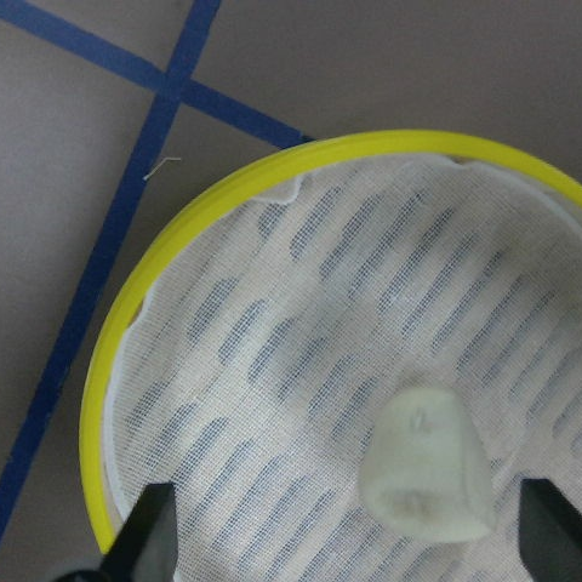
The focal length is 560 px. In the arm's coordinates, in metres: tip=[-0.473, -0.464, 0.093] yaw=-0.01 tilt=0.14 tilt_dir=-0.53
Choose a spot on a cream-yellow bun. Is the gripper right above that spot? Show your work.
Cream-yellow bun: at (429, 466)
Going straight down, the gripper lands at: (309, 402)
Gap right in the picture ≈ 0.052 m
Gap up in the picture ≈ -0.031 m
Picture right, in the arm's axes = (cos(yaw), sin(yaw)) = (cos(-0.01), sin(-0.01)) = (1.000, -0.010)
Picture up, in the arm's axes = (-sin(yaw), cos(yaw)) = (0.010, 1.000)
Move = gap right * picture right + gap up * picture up = 0.052 * (1.000, -0.010) + (-0.031) * (0.010, 1.000) = (0.052, -0.032) m
Target = tip + move = (-0.473, -0.464) + (0.052, -0.032) = (-0.421, -0.496) m
Length of the move = sqrt(0.052^2 + (-0.032)^2) = 0.061 m
Lined up (within 0.02 m)? 0.061 >= 0.02, so no
